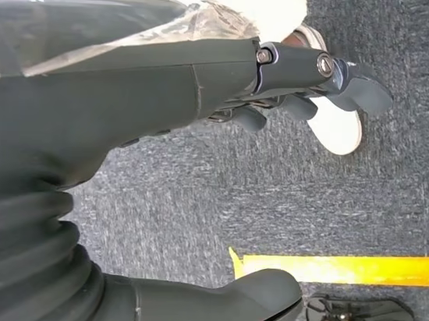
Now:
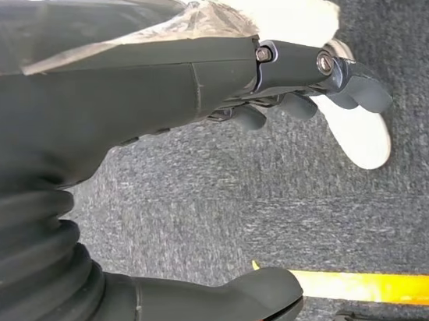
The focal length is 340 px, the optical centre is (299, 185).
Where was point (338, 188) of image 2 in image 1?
[312, 174]
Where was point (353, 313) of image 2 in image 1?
[328, 295]
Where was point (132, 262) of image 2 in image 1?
[107, 252]
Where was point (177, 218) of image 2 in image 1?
[153, 207]
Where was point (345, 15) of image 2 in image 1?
[317, 3]
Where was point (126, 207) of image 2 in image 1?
[101, 197]
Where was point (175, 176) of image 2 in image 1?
[150, 164]
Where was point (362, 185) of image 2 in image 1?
[335, 170]
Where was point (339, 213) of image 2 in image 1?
[313, 199]
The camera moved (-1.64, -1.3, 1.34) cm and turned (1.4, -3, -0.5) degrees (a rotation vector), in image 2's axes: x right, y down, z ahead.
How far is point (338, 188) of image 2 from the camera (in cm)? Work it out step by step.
Match in image 1: (312, 174)
Lens distortion: small
Corrected for the turn = (312, 174) rotated by (-1.4, 3, 0.5) degrees = (330, 182)
Parallax in x = 330 − 338 = -8 px, too small to triangulate
Depth ≈ 72.1 cm
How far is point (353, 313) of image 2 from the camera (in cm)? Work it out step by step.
Match in image 1: (328, 295)
Lens distortion: small
Corrected for the turn = (328, 295) rotated by (-1.4, 3, 0.5) degrees = (345, 305)
Parallax in x = 345 − 353 = -8 px, too small to triangulate
Depth ≈ 72.5 cm
